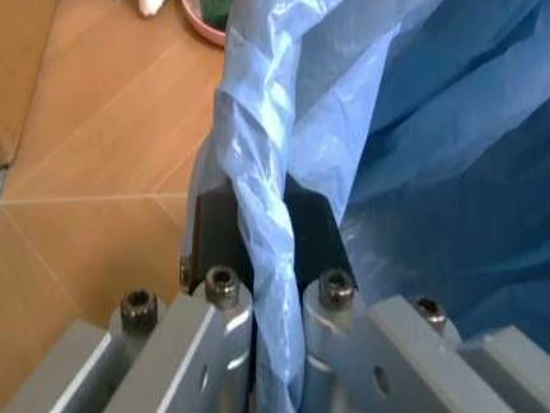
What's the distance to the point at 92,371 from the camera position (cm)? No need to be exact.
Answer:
8 centimeters.
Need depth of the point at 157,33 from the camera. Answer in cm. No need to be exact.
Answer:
66 centimeters.
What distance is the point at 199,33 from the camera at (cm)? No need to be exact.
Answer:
67 centimeters.
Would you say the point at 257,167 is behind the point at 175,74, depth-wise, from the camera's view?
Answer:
No.
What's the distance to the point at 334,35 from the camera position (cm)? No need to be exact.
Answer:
13 centimeters.
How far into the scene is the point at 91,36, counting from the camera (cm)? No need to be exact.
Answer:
63 centimeters.
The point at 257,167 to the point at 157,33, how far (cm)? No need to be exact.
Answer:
63 centimeters.
